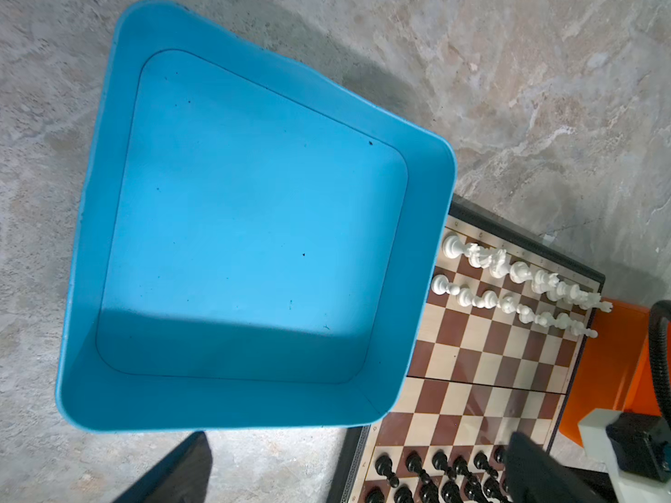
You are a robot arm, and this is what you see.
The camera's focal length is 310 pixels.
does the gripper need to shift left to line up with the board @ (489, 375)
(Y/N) N.
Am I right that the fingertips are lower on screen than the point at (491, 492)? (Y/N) N.
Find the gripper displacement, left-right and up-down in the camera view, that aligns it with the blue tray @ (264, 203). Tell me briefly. 2.4 in to the left and 1.3 in up, roughly.
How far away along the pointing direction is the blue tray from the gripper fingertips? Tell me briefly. The blue tray is 5.7 in ahead.
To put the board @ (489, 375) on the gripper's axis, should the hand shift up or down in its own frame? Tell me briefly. Move the gripper down.
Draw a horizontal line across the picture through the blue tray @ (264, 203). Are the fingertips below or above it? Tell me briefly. The fingertips appear below the blue tray @ (264, 203) in the picture.
